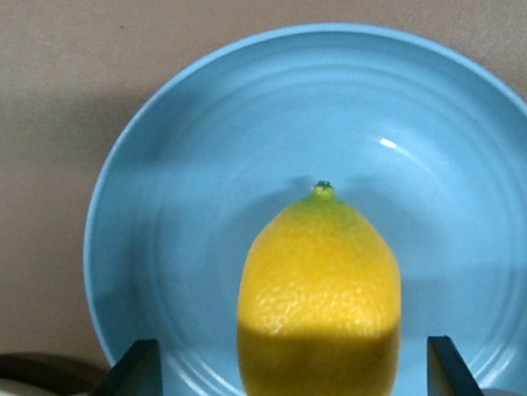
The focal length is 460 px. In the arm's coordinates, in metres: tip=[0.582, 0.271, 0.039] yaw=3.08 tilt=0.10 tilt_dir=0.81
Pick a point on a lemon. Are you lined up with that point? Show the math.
Lemon: at (319, 311)
Spot straight below the gripper: (294, 343)
Offset right in the image ≈ 0.010 m
Offset up in the image ≈ 0.022 m
Image right, in the arm's axes = (cos(yaw), sin(yaw)) = (cos(3.08), sin(3.08)) = (-0.998, 0.062)
Image up, in the arm's axes = (-sin(yaw), cos(yaw)) = (-0.062, -0.998)
Move = offset right * image right + offset up * image up = 0.010 * (-0.998, 0.062) + 0.022 * (-0.062, -0.998) = (-0.011, -0.021) m
Goal = tip + move = (0.582, 0.271) + (-0.011, -0.021) = (0.571, 0.250) m
Length of the move = sqrt((-0.011)^2 + (-0.021)^2) = 0.024 m
Lined up (within 0.02 m)? 0.024 >= 0.02, so no
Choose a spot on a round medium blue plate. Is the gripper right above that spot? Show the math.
Round medium blue plate: at (474, 190)
Spot straight below the gripper: (294, 343)
Offset right in the image ≈ 0.071 m
Offset up in the image ≈ 0.049 m
Image right, in the arm's axes = (cos(yaw), sin(yaw)) = (cos(3.08), sin(3.08)) = (-0.998, 0.062)
Image up, in the arm's axes = (-sin(yaw), cos(yaw)) = (-0.062, -0.998)
Move = offset right * image right + offset up * image up = 0.071 * (-0.998, 0.062) + 0.049 * (-0.062, -0.998) = (-0.074, -0.044) m
Goal = tip + move = (0.582, 0.271) + (-0.074, -0.044) = (0.508, 0.227) m
Length of the move = sqrt((-0.074)^2 + (-0.044)^2) = 0.086 m
Lined up (within 0.02 m)? 0.086 >= 0.02, so no
